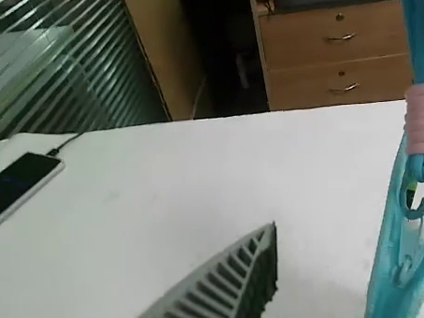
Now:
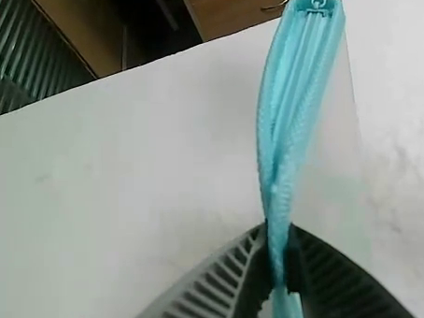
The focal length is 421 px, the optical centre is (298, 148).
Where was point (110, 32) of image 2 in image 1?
[191, 79]
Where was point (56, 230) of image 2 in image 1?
[113, 240]
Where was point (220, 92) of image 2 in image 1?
[283, 155]
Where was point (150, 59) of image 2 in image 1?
[217, 109]
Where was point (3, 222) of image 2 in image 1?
[70, 221]
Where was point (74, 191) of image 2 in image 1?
[137, 209]
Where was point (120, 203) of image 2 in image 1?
[174, 230]
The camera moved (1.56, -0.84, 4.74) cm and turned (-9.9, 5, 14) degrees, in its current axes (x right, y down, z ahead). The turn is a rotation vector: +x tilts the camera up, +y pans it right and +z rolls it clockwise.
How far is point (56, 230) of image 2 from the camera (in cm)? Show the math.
In image 1: (113, 240)
Lens distortion: small
With the camera's turn undone = (113, 240) rotated by (9.9, -5, -14) degrees = (94, 215)
Disparity in x = 94 − 56 = 38 px
Pixels from centre = 94 − 298 = -204 px
Depth = (focal length × move right − pixels from centre × move ahead) / disparity = (421 × 1.56 − (-204) × 4.74) / 38 = (656.76 − (-966.96)) / 38 = 1623.72 / 38 = 42.7 cm
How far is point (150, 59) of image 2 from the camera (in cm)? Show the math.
In image 1: (217, 109)
Lens distortion: small
With the camera's turn undone = (217, 109) rotated by (9.9, -5, -14) degrees = (159, 59)
Disparity in x = 159 − 150 = 9 px, too small to triangulate
Depth by eye ≈ 166.5 cm
